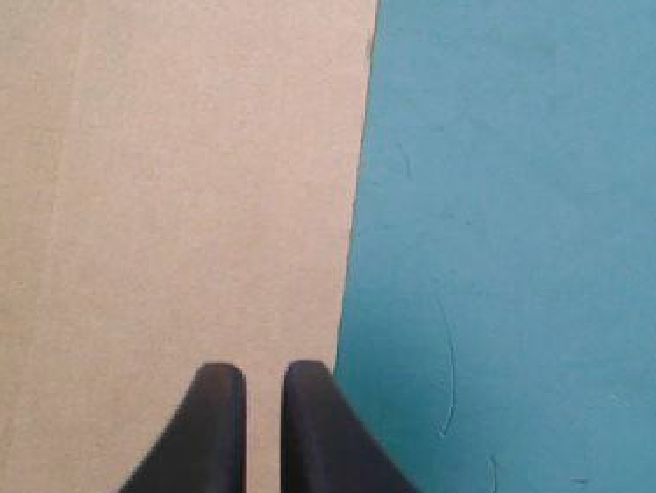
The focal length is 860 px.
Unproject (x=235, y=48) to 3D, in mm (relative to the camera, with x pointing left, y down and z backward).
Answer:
(31, -67, -290)

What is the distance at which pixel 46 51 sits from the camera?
29.2 cm

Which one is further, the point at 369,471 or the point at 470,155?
the point at 470,155

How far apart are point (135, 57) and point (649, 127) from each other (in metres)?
0.17

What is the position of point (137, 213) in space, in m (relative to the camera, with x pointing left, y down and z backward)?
(0.063, -0.011, -0.284)

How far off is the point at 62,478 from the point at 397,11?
187 mm

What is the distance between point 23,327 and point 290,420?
20.3cm

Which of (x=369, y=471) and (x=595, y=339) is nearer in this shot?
(x=369, y=471)

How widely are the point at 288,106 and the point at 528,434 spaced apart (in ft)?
0.42

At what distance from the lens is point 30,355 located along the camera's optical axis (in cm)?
28.0

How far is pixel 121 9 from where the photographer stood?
0.960 feet

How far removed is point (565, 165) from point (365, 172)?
0.06 metres

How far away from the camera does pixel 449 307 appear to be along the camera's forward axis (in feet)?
0.92

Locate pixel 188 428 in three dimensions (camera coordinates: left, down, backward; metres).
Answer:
(0.016, 0.020, -0.098)

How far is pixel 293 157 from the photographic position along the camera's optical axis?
0.28m

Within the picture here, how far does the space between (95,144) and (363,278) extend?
0.10 m

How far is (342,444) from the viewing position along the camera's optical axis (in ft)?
0.32

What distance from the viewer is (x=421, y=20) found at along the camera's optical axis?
0.947 feet

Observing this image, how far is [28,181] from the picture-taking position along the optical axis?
11.28 inches

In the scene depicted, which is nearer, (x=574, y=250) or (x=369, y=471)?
(x=369, y=471)

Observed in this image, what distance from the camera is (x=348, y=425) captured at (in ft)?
0.33
